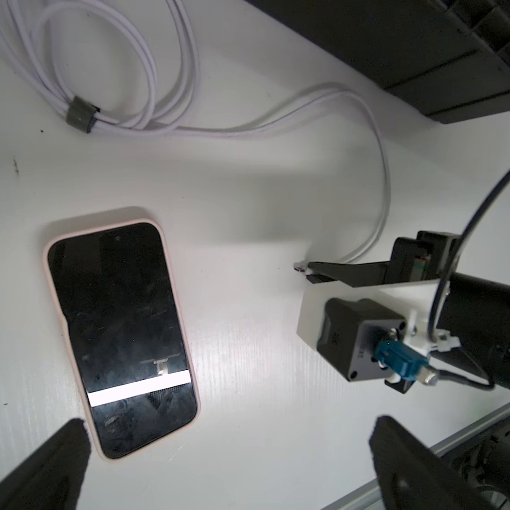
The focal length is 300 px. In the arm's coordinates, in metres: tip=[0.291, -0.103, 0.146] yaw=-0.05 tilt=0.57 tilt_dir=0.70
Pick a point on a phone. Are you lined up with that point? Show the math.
Phone: at (122, 336)
Spot straight below the gripper: (154, 324)
Error right in the image ≈ -0.021 m
Error up in the image ≈ -0.006 m
Image right, in the arm's axes = (cos(yaw), sin(yaw)) = (cos(-0.05), sin(-0.05)) = (0.999, -0.050)
Image up, in the arm's axes = (-sin(yaw), cos(yaw)) = (0.050, 0.999)
Move = error right × image right + error up × image up = -0.021 × (0.999, -0.050) + (-0.006) × (0.050, 0.999) = (-0.021, -0.005) m
Target = tip + move = (0.291, -0.103) + (-0.021, -0.005) = (0.270, -0.108) m
Length of the move = √((-0.021)² + (-0.005)²) = 0.022 m
Lined up (within 0.02 m)? 0.022 ≥ 0.02, so no
